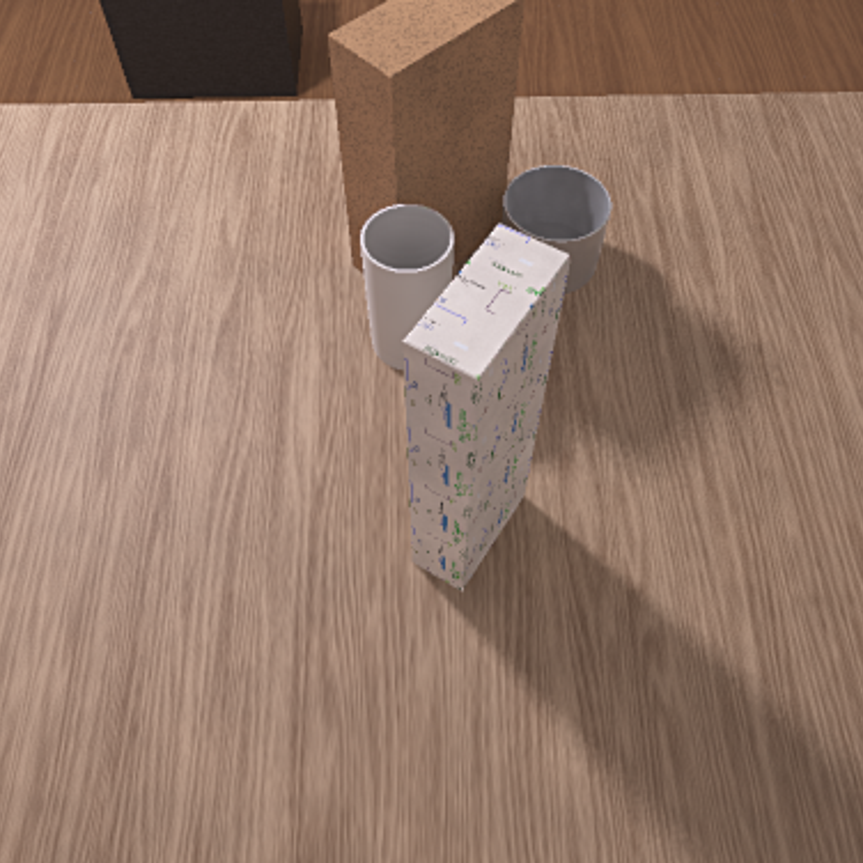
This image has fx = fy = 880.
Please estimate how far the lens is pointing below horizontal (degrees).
approx. 58 deg
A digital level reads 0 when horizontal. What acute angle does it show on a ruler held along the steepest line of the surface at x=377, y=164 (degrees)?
approx. 90 deg
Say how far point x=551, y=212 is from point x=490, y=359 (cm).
approx. 42.3 centimetres
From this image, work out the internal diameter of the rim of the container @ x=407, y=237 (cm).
approx. 6.2 centimetres
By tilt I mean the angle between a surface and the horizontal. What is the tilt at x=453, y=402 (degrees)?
approx. 90 deg
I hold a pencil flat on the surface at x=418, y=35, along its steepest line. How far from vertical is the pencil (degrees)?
approx. 90 deg
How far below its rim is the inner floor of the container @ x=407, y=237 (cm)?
approx. 11.3 centimetres
